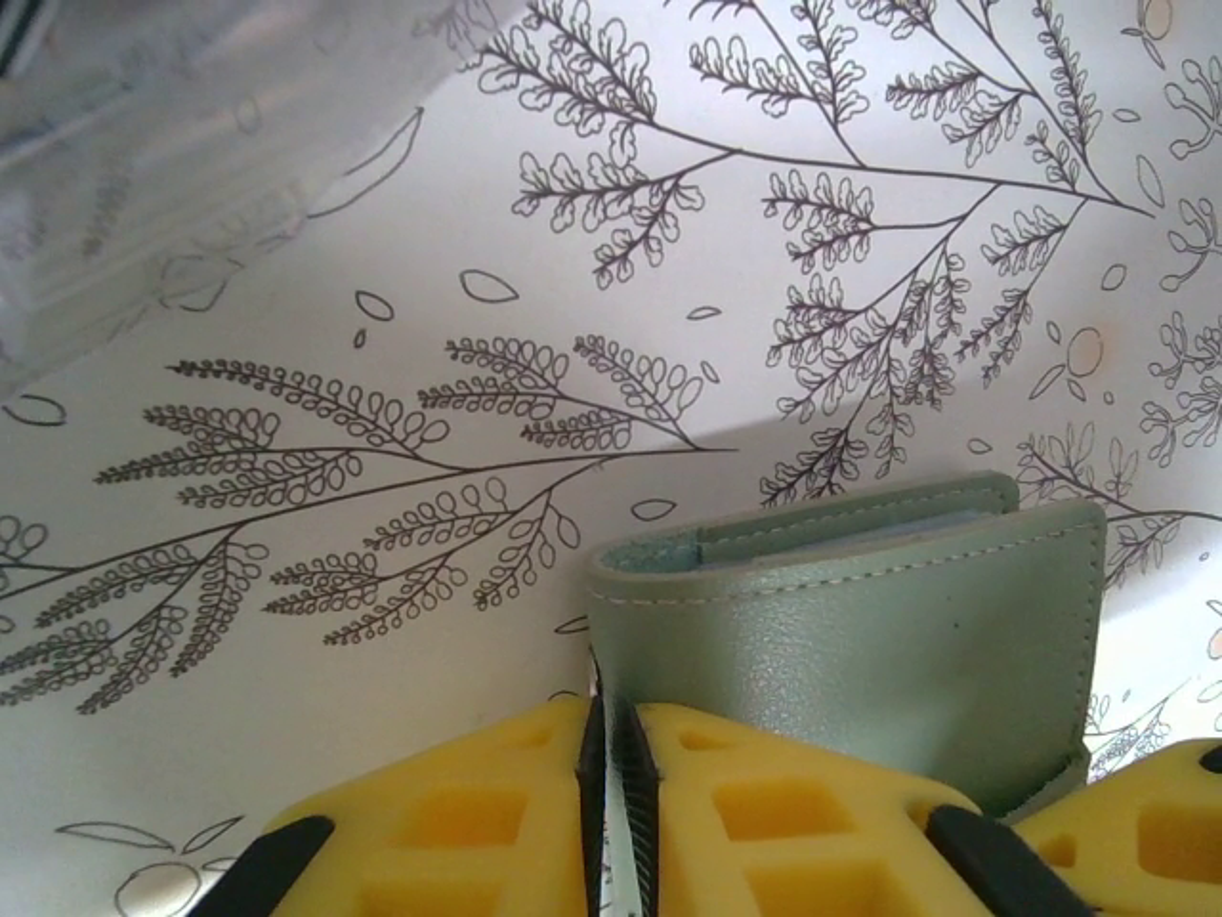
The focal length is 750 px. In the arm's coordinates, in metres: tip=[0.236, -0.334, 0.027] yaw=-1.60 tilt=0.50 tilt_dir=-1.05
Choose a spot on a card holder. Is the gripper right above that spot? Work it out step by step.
Card holder: at (909, 629)
Where the gripper would land: (631, 732)
Offset right in the image ≈ 0.036 m
Offset up in the image ≈ 0.011 m
Image right, in the arm's axes = (cos(yaw), sin(yaw)) = (cos(-1.60), sin(-1.60)) = (-0.029, -1.000)
Image up, in the arm's axes = (-sin(yaw), cos(yaw)) = (1.000, -0.029)
Move = offset right · image right + offset up · image up = 0.036 · (-0.029, -1.000) + 0.011 · (1.000, -0.029) = (0.010, -0.036) m
Goal = tip + move = (0.236, -0.334) + (0.010, -0.036) = (0.246, -0.370) m
Length of the move = √(0.010² + (-0.036)²) = 0.037 m
Lined up (within 0.02 m)? 0.037 ≥ 0.02, so no
